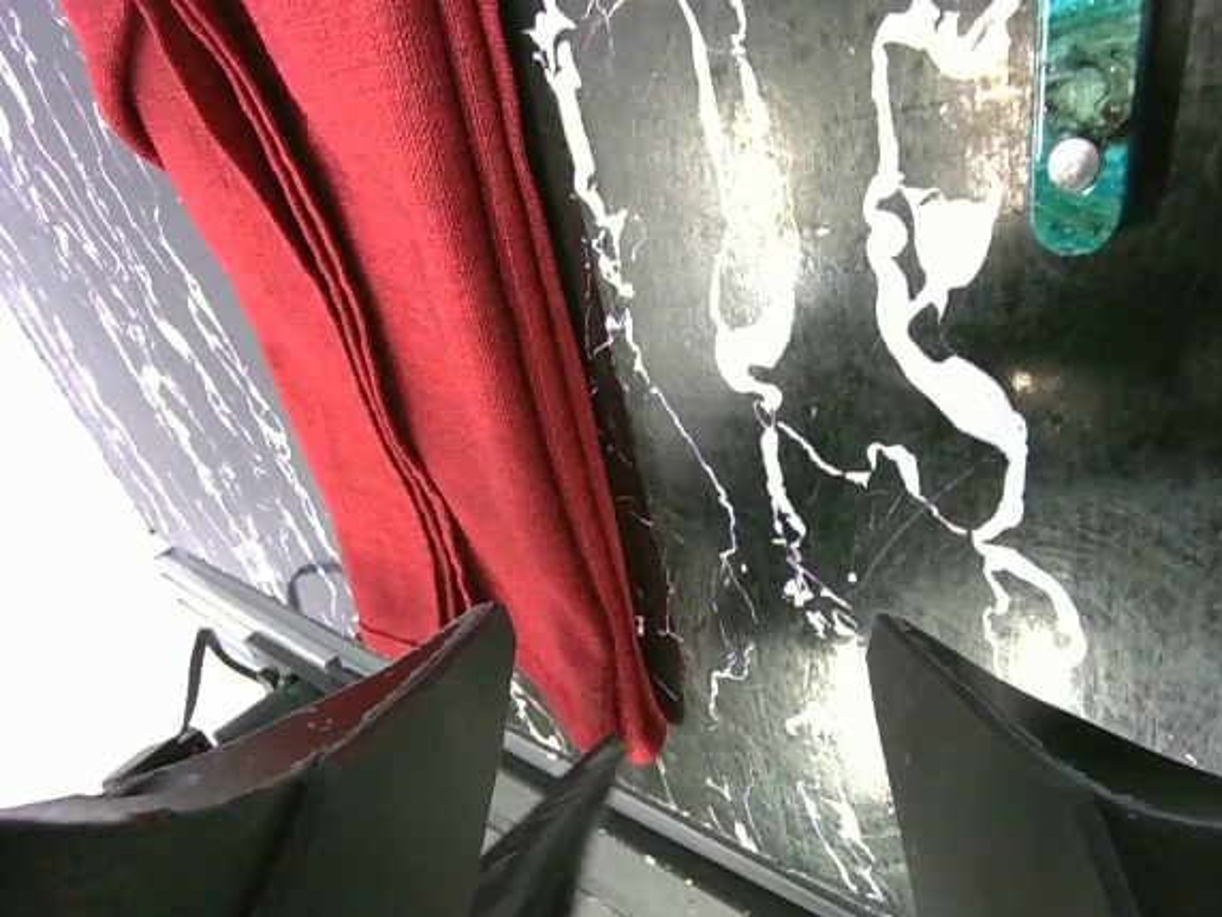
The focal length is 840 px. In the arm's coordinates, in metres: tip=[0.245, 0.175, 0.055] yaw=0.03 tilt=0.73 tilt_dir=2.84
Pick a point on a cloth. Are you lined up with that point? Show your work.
Cloth: at (334, 137)
Where the gripper would land, going straight down: (826, 509)
Gap right in the image ≈ -0.128 m
Gap up in the image ≈ 0.060 m
Image right, in the arm's axes = (cos(yaw), sin(yaw)) = (cos(0.03), sin(0.03)) = (1.000, 0.030)
Image up, in the arm's axes = (-sin(yaw), cos(yaw)) = (-0.030, 1.000)
Move = gap right × image right + gap up × image up = -0.128 × (1.000, 0.030) + 0.060 × (-0.030, 1.000) = (-0.130, 0.056) m
Target = tip + move = (0.245, 0.175) + (-0.130, 0.056) = (0.115, 0.231) m
Length of the move = √((-0.130)² + 0.056²) = 0.142 m
Lined up (within 0.02 m)? 0.142 ≥ 0.02, so no
